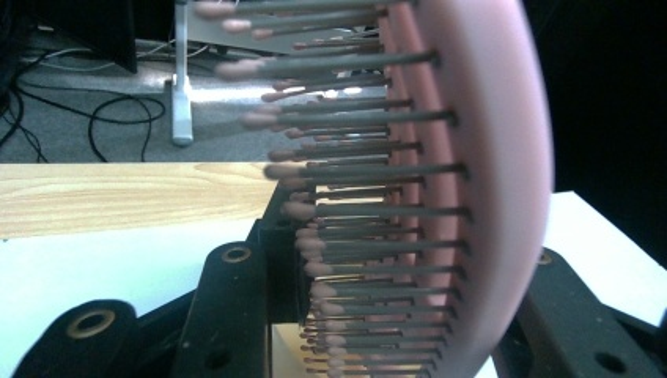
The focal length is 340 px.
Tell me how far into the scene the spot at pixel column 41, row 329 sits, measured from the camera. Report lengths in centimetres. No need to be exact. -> Its depth is about 18 centimetres.
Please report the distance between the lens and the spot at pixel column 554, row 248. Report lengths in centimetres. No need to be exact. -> Maybe 36 centimetres.
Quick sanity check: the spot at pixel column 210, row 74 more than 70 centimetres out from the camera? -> yes
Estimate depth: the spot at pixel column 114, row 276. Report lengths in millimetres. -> Roughly 209 millimetres.
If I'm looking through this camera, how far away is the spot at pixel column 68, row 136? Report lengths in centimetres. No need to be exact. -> 113 centimetres from the camera.
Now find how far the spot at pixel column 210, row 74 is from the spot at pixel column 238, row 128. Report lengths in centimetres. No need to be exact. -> It's about 44 centimetres.
